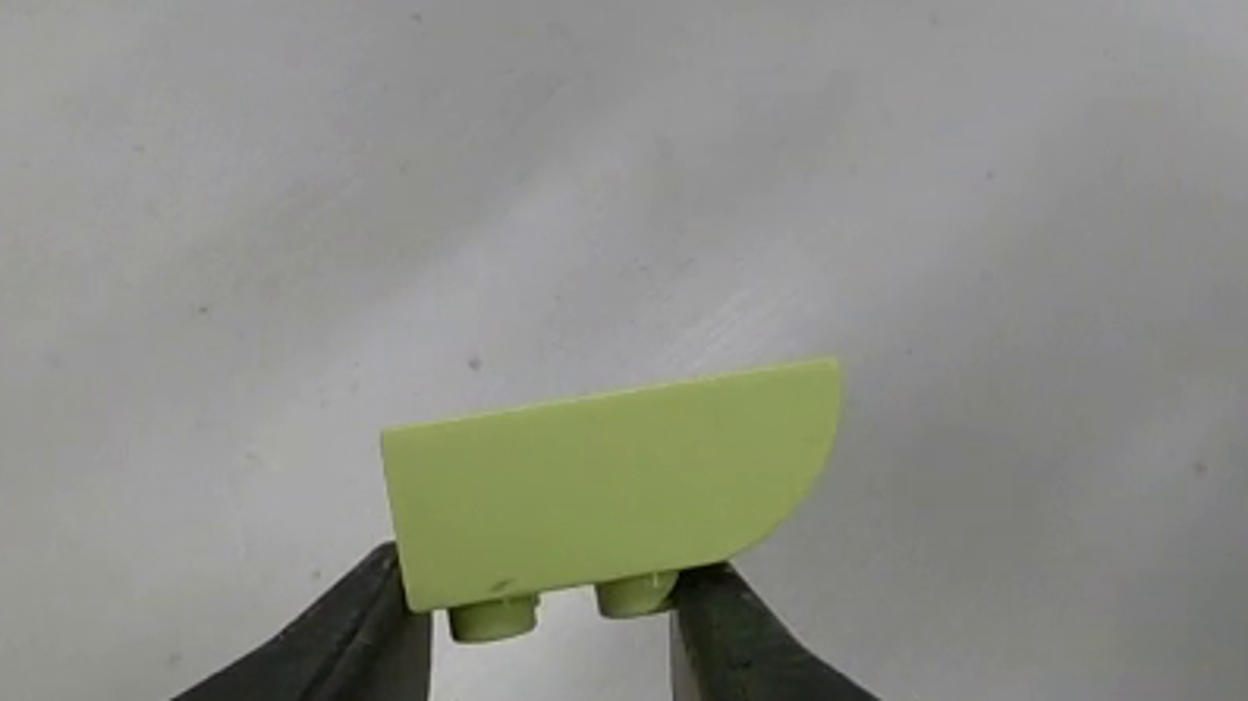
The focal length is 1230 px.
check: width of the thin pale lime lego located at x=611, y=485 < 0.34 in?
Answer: No
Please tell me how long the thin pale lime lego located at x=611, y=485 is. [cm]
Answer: Looks like 4.4 cm.
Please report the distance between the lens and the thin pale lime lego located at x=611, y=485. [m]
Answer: Depth: 0.123 m.
